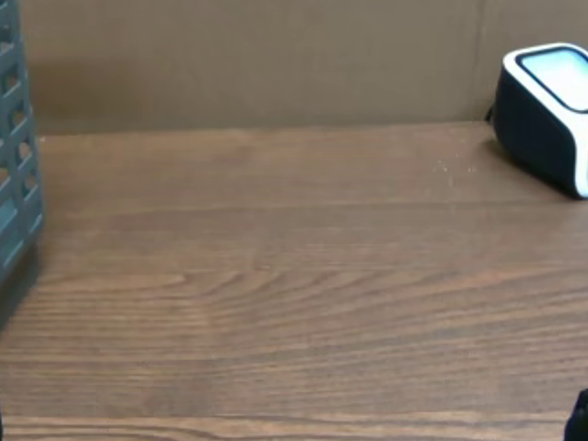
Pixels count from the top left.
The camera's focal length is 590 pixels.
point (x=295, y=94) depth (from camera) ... 62 centimetres
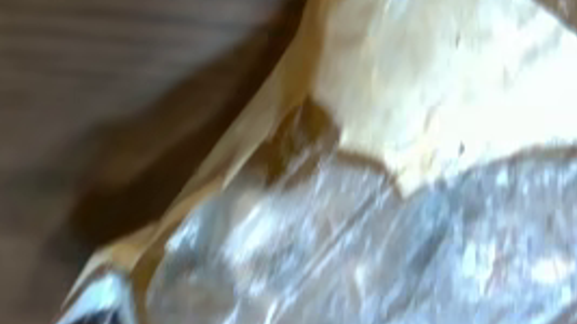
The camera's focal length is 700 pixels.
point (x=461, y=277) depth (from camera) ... 16 centimetres
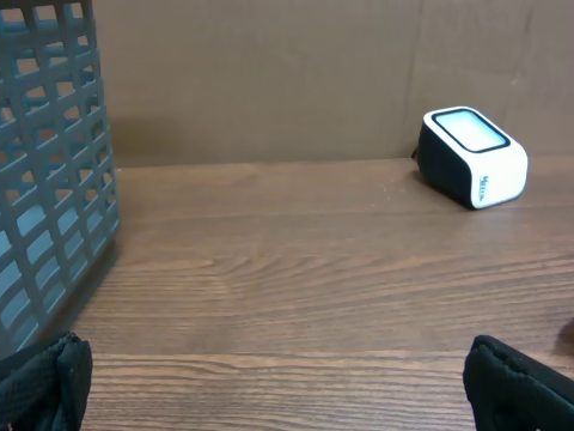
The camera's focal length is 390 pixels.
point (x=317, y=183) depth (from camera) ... 55 centimetres
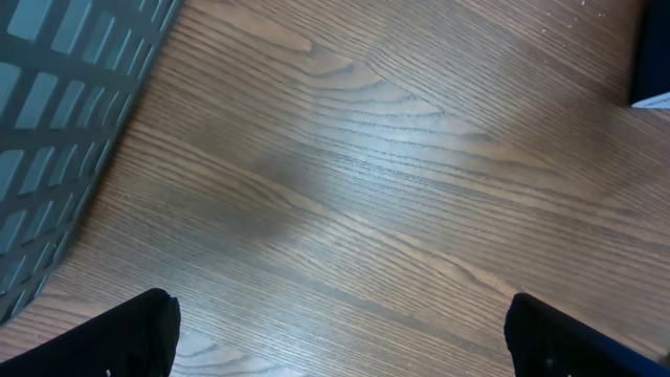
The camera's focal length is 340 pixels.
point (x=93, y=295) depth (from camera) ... 30 centimetres
